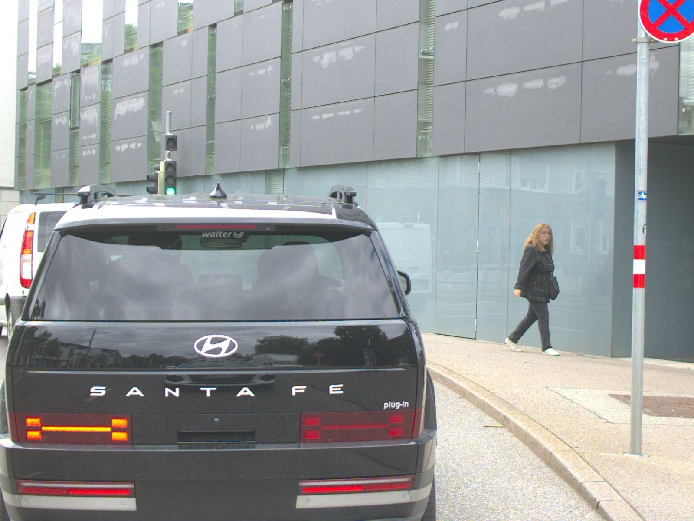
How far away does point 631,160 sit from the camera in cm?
1902

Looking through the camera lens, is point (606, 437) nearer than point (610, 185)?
Yes

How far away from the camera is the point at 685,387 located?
591 inches

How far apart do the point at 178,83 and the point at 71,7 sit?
1044 cm

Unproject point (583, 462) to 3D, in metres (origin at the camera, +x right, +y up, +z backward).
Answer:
(1.50, -1.28, -9.46)

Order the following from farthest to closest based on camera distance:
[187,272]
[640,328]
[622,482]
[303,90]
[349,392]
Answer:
[303,90] → [640,328] → [622,482] → [187,272] → [349,392]

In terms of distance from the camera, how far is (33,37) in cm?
5397

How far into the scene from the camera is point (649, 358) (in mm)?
19208

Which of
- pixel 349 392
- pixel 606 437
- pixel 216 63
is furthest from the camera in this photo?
pixel 216 63

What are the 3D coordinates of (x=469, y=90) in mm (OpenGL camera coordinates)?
(1851, 2539, -22434)

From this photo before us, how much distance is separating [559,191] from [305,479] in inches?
598

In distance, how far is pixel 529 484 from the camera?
913cm

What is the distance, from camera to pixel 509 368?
16.0 metres

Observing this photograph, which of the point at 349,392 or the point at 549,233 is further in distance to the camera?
the point at 549,233

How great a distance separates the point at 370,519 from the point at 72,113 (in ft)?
127

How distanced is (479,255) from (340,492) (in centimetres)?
1702

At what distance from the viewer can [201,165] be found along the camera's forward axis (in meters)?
33.0

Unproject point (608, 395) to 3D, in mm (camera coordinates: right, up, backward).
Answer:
(2391, -1225, -13614)

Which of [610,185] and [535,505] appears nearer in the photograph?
[535,505]

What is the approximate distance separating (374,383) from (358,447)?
272 millimetres

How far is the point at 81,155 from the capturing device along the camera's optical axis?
138 feet

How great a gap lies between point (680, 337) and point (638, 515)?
1190 cm

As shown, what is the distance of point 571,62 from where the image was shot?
20.0 m
